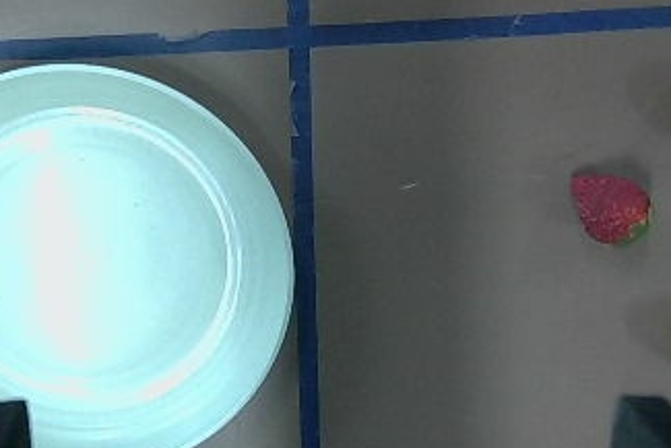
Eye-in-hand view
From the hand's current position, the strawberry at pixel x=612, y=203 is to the right.
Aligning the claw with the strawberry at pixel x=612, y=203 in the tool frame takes 6 in right and 1 in down.
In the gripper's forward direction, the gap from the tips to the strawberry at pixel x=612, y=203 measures 11 in.
